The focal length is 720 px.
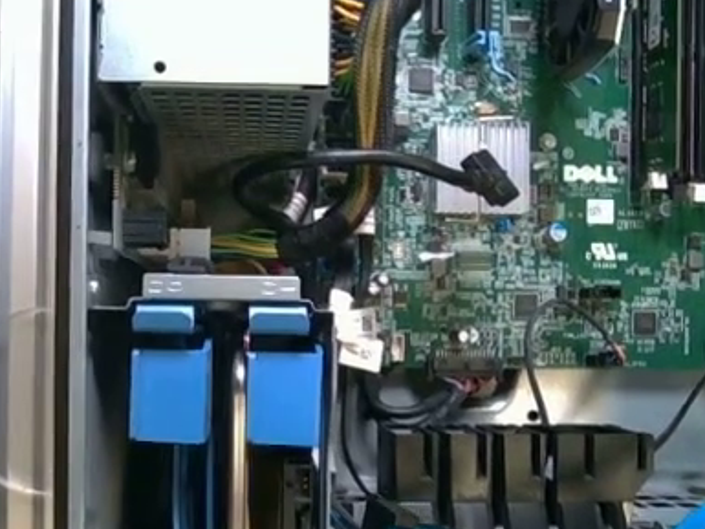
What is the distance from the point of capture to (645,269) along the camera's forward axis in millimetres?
368

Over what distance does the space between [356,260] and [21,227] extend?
6.96 inches

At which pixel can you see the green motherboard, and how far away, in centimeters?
(601,154), 37.0 centimeters

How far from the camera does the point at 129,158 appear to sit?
8.60 inches

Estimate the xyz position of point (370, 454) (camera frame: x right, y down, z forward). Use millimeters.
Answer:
(9, 93, 349)

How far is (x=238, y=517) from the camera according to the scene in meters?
0.204

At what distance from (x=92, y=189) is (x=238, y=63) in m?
0.053

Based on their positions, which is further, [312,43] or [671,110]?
[671,110]

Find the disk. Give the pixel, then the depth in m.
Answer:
(284, 398), 0.201 m

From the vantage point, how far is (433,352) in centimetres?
34.7

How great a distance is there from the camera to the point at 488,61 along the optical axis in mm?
351

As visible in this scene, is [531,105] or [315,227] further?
[531,105]

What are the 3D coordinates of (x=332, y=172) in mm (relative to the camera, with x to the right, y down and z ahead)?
(-10, -42, 344)

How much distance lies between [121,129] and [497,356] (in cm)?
21.2

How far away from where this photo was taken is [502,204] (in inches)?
11.91

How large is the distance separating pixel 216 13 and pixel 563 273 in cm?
22.6

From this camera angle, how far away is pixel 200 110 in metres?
0.218

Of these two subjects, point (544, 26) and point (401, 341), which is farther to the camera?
point (544, 26)

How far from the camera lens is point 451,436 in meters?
0.272
